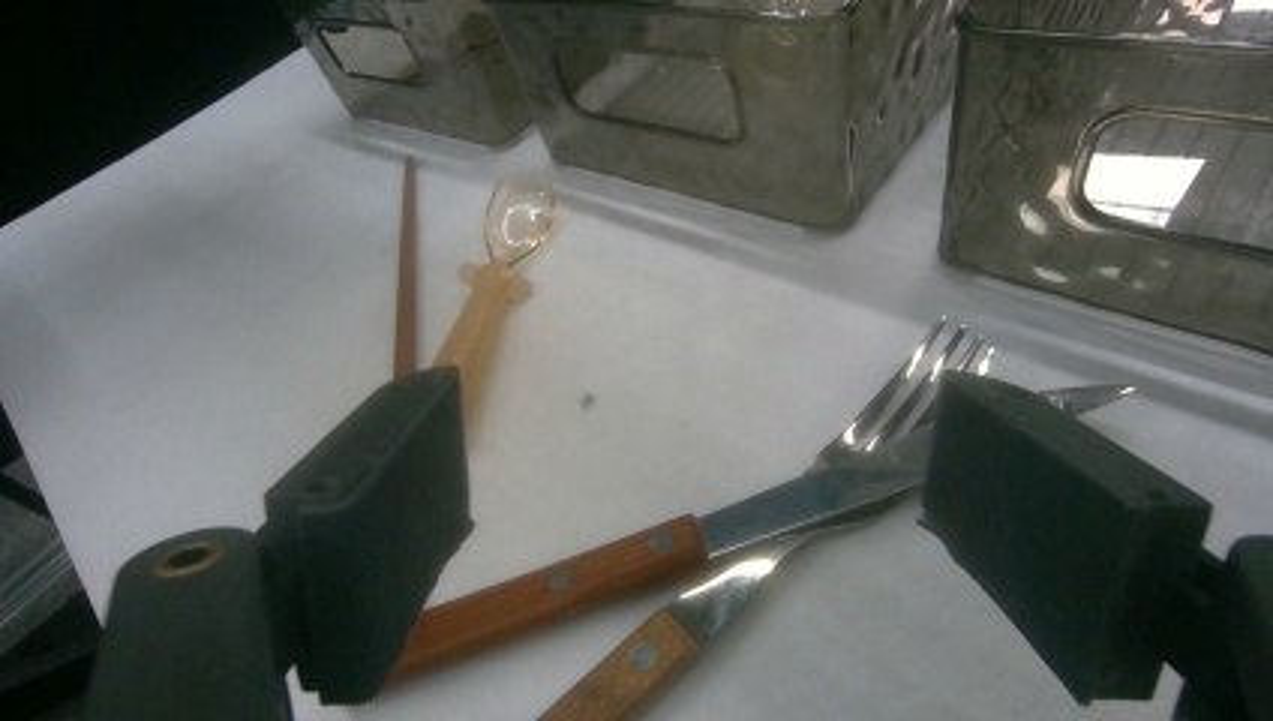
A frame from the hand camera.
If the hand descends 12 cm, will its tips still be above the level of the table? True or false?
False
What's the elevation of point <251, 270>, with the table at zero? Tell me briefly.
Its height is 0.0 cm.
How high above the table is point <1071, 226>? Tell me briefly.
Its height is 2.8 cm.
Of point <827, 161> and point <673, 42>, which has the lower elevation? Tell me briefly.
Point <827, 161> is lower.
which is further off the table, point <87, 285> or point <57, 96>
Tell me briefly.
It's point <57, 96>.
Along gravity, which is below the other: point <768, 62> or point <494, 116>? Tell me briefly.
It's point <494, 116>.
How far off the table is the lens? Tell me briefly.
The camera is at 16.0 cm.
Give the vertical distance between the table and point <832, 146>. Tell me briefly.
It's 3.6 cm up.
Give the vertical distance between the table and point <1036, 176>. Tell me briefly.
Its height is 4.1 cm.
